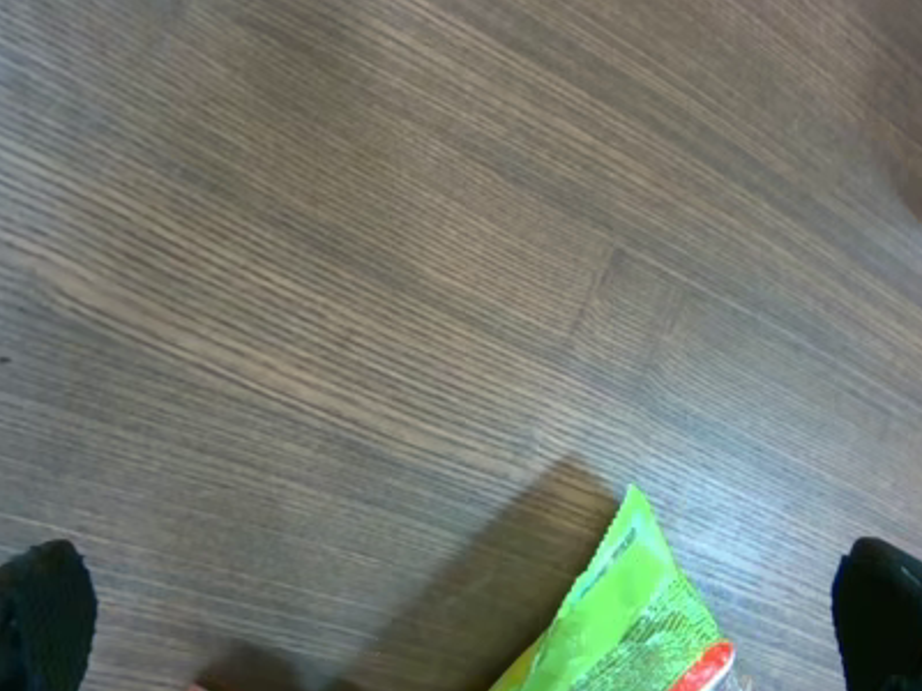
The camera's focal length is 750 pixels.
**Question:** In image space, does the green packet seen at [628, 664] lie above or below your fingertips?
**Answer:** below

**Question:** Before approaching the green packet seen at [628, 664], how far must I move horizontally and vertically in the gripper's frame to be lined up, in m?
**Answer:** 0.056 meters to the right and 0.146 meters down

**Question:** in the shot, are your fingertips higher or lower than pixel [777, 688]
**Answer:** higher

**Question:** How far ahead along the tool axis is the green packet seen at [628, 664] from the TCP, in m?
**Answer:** ~0.106 meters

